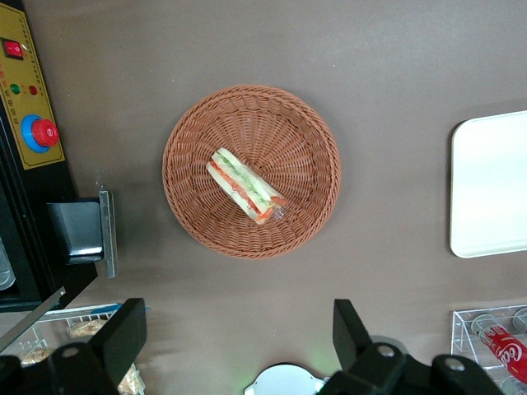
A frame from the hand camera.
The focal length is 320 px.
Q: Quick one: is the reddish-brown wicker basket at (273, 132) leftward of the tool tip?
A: No.
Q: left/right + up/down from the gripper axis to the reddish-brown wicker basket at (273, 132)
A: Right 2.8 centimetres, up 10.6 centimetres.
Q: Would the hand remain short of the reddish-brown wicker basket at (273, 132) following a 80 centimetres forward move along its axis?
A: No.
